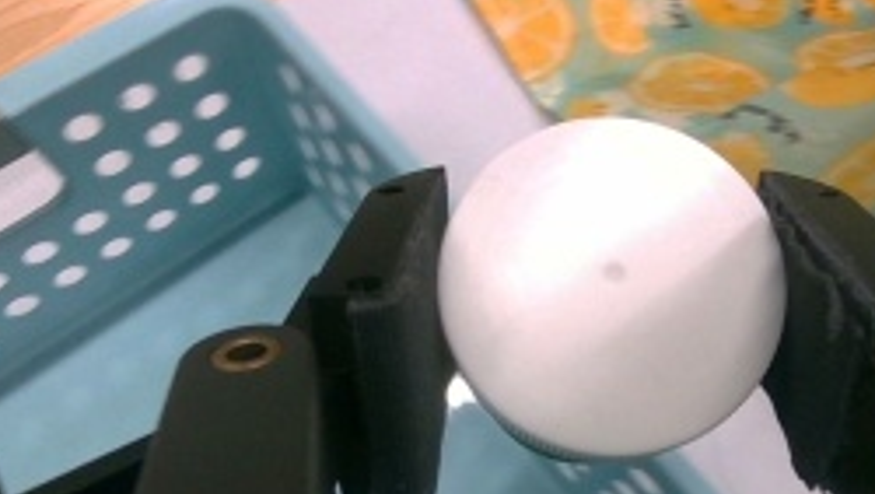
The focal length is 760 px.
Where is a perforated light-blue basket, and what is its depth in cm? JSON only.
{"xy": [197, 152], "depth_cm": 21.7}
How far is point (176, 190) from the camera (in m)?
0.222
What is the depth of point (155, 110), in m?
0.197
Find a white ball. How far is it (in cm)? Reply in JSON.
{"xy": [614, 282], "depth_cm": 7.9}
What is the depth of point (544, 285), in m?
0.079
